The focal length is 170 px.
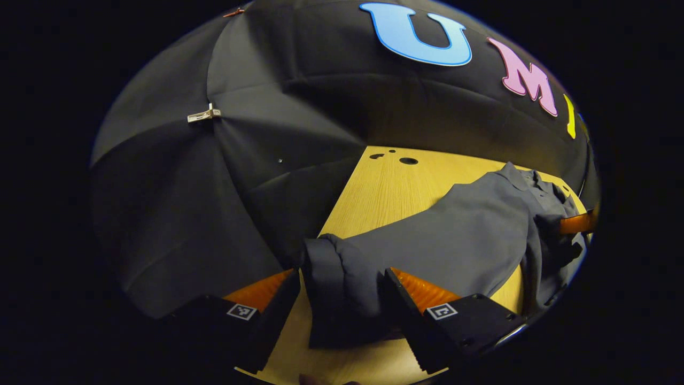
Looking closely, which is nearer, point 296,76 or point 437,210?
point 437,210

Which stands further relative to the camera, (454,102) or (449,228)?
(454,102)

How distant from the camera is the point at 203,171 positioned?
349 mm

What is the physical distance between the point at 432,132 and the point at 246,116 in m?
0.573

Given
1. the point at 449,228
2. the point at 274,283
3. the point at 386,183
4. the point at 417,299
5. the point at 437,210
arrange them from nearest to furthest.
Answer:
the point at 417,299 < the point at 274,283 < the point at 449,228 < the point at 437,210 < the point at 386,183

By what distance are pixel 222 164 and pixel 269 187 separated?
0.174m

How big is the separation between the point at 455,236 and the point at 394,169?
253 millimetres

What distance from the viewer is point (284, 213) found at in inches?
22.03

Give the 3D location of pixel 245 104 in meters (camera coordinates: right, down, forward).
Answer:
(-0.278, -0.302, 0.371)

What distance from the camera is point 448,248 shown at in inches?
6.68

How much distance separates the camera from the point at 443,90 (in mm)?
330

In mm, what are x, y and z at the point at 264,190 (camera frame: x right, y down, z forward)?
(-242, -23, 502)

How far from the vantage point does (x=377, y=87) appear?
0.385 meters

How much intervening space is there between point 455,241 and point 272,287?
0.210 meters

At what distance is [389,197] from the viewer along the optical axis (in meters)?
0.292

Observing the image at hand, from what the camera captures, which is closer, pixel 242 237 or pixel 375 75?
pixel 375 75

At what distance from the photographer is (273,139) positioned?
1.515ft

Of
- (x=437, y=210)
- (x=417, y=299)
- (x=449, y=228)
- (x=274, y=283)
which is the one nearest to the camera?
(x=417, y=299)

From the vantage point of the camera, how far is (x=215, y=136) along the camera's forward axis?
0.354 m

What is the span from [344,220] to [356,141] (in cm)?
40.3

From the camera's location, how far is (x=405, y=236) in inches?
7.73

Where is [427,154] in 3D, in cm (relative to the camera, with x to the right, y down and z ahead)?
(27.1, -14.9, 47.8)

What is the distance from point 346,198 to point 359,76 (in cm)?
38.9
